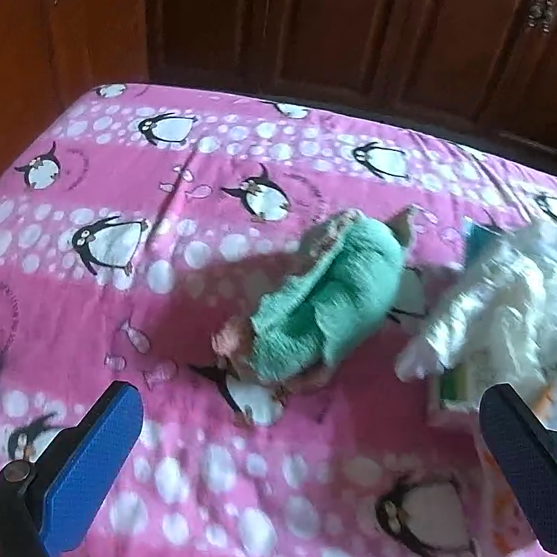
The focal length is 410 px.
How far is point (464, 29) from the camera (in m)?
0.981
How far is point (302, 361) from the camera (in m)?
0.197
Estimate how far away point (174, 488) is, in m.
0.166
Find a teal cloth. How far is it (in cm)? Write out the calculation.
Location: (325, 309)
Edge pixels: (300, 275), (358, 344)
Span in pixels = sqrt((358 - 300)^2 + (344 - 275)^2) = 90 px
Physical span ≈ 4.6 cm
Distance = focal length * physical span / span in pixels = 410 * 4.6 / 90 = 21.0 cm
